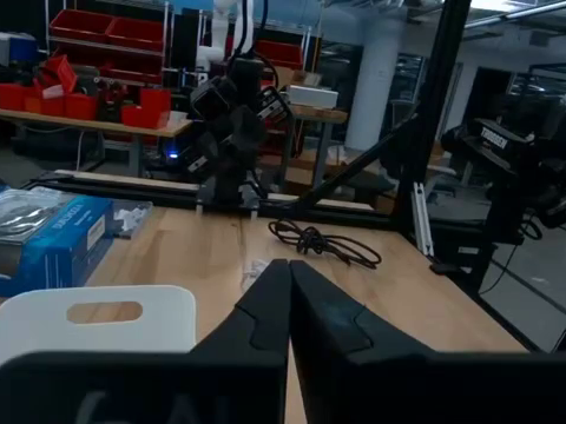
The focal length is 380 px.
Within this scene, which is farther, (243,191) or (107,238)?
(243,191)

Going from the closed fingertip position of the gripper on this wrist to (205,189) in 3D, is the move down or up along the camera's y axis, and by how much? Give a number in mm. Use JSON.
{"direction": "up", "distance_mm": 67}

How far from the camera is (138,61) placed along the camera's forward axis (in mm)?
4651

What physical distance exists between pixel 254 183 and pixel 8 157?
167.50 inches

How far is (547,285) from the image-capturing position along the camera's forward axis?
277.6 centimetres

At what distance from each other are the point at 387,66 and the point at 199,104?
4.95 m

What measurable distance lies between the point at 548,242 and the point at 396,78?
2686 mm

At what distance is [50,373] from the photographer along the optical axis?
1.32 inches

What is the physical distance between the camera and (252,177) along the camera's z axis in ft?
2.53

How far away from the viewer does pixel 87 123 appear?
227.6cm

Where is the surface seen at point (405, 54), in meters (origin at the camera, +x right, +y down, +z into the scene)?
(1.587, -2.063, 5.106)

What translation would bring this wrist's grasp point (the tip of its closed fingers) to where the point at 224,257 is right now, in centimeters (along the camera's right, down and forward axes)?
(-9.2, 4.9, 46.5)

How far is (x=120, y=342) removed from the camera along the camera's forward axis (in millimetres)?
305

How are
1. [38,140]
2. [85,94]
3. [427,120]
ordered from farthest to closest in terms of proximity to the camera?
[38,140] > [85,94] > [427,120]

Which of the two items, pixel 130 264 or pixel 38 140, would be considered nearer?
pixel 130 264

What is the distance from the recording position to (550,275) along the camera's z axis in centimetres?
297.5

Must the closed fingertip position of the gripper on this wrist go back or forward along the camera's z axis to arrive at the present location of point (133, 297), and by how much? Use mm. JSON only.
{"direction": "forward", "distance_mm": 194}

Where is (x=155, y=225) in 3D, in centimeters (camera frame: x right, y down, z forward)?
(-22.2, 2.3, 64.7)

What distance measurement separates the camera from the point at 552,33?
14.448ft

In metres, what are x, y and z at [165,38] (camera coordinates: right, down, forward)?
(-1.446, -2.136, 4.600)

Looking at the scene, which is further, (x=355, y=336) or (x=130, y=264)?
(x=130, y=264)

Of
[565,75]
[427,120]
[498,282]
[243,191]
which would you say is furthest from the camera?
[565,75]

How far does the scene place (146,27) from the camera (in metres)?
4.66

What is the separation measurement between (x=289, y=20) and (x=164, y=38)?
5.247 ft

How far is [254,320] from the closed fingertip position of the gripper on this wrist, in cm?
4.1

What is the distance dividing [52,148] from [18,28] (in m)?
2.55

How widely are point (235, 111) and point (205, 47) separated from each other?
2095 millimetres
